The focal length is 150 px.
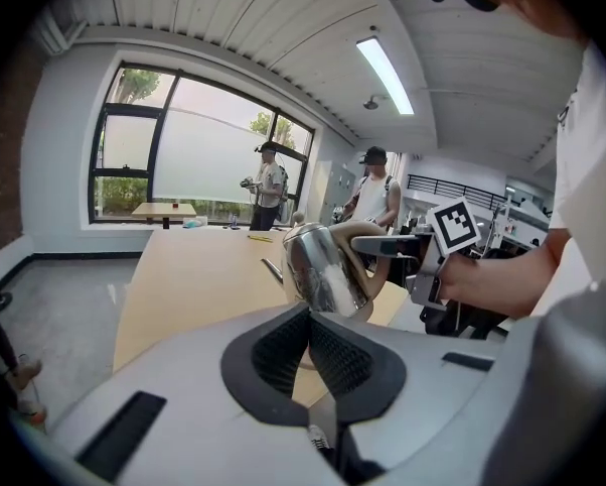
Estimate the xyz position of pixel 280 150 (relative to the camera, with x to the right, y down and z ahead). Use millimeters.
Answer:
(-420, -1681, 2494)

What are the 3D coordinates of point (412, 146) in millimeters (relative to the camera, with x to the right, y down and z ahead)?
(2233, -1963, 2364)

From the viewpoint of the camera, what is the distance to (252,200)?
253.6 centimetres

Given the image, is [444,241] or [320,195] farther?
[320,195]

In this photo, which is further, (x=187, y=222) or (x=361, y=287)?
(x=187, y=222)

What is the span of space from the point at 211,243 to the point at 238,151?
2.068 m

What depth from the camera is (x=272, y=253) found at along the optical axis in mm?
773

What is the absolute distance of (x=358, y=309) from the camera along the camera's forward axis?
217mm

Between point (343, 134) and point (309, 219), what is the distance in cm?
206.5

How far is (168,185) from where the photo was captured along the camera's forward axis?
1602 millimetres

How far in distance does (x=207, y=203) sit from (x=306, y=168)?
6.467 ft

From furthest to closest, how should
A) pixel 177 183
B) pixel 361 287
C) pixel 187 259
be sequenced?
pixel 177 183 > pixel 187 259 > pixel 361 287

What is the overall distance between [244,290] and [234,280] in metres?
0.062

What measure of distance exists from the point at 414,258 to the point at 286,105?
2939 millimetres

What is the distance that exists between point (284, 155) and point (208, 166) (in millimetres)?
1358

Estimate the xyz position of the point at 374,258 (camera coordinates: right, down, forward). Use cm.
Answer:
(12.6, 2.8, 25.0)

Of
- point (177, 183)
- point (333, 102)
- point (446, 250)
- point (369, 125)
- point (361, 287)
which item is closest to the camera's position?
point (446, 250)

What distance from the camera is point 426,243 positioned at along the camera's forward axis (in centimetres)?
18.8

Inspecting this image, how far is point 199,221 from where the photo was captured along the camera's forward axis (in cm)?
199.7

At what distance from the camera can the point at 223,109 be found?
1649mm

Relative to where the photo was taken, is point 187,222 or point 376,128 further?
point 376,128

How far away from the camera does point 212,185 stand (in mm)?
2040

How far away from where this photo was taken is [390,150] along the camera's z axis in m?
2.724
